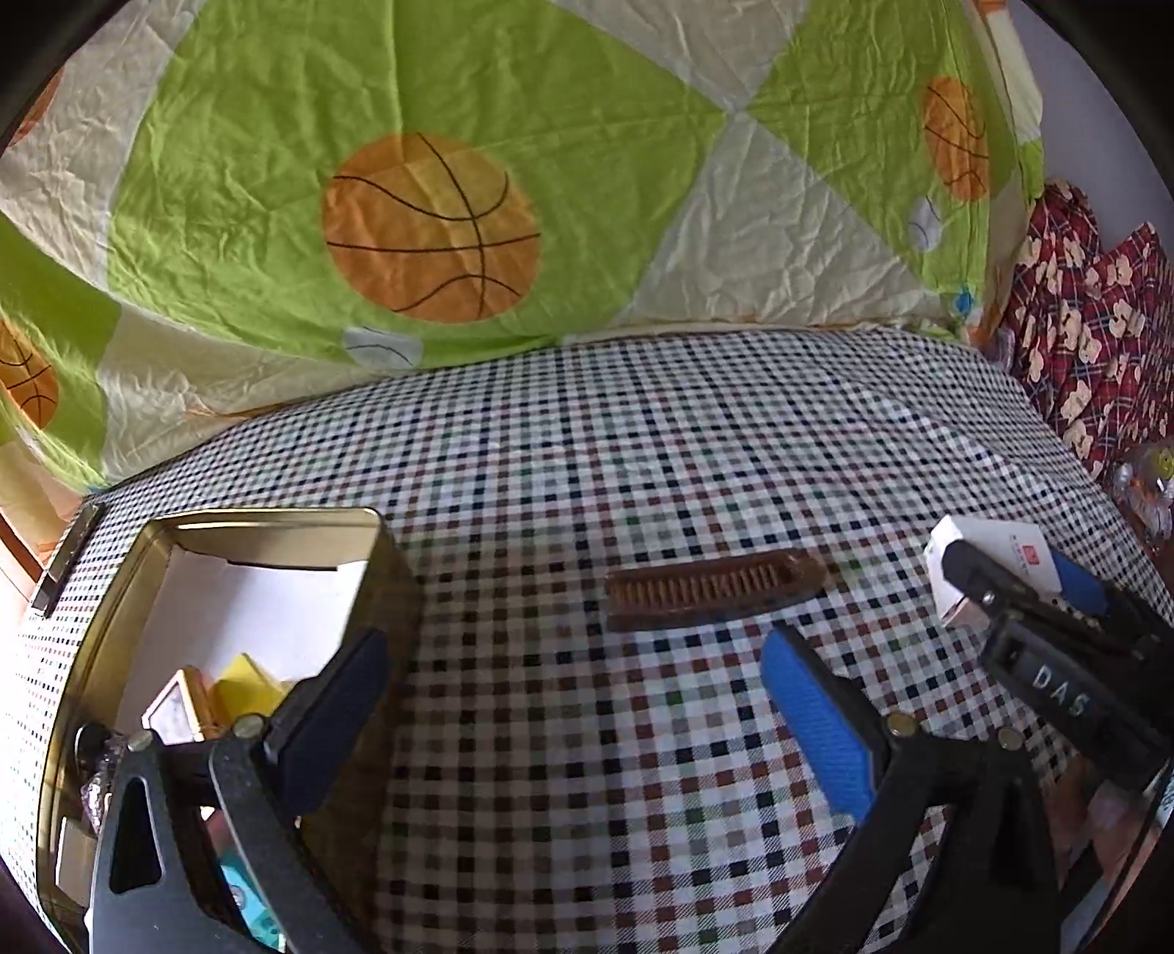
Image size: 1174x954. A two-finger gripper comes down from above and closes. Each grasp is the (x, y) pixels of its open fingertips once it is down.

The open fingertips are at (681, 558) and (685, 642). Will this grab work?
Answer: Yes

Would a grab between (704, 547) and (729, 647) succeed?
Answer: Yes

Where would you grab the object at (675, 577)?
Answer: [[705, 553], [731, 639]]

